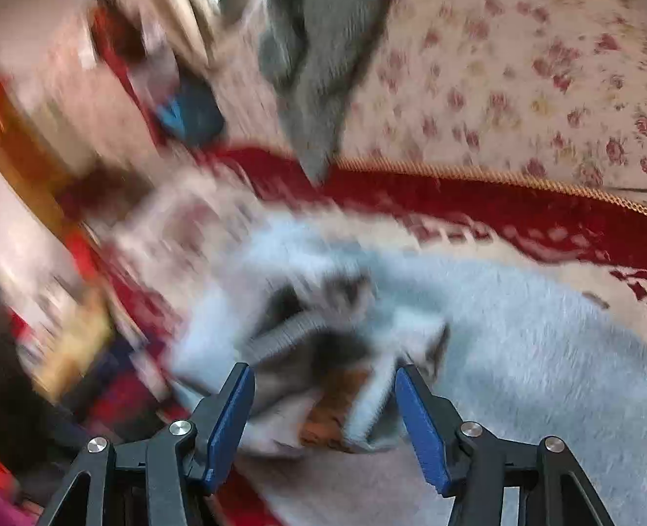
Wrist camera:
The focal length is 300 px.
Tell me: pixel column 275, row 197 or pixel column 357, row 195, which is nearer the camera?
pixel column 357, row 195
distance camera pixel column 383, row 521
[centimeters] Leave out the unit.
11.7
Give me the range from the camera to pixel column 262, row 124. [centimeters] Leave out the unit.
68.1
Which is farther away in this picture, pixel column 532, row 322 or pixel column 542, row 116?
pixel column 542, row 116
